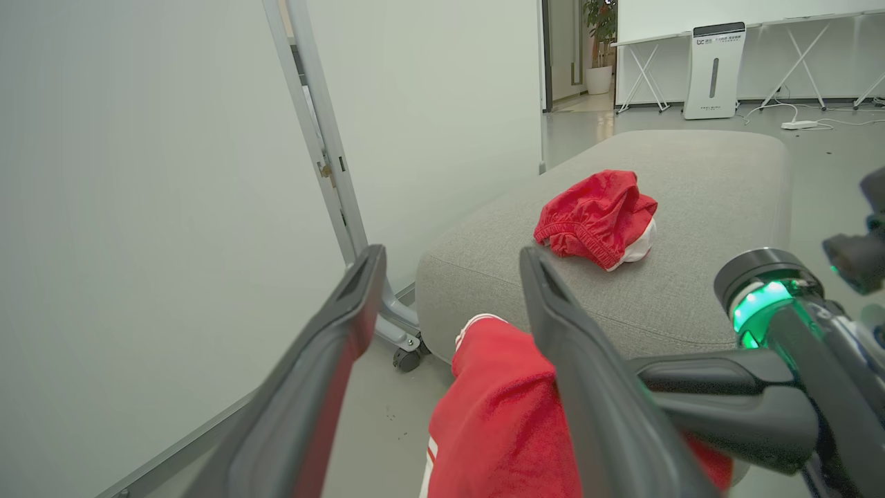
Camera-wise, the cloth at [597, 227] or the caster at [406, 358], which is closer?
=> The cloth.
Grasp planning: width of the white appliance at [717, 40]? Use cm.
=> 35.2 cm.
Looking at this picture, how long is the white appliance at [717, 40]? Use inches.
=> 27.3 in.
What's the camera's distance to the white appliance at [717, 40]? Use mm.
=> 2474 mm.
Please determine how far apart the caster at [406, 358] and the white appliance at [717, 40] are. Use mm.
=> 3273 mm.
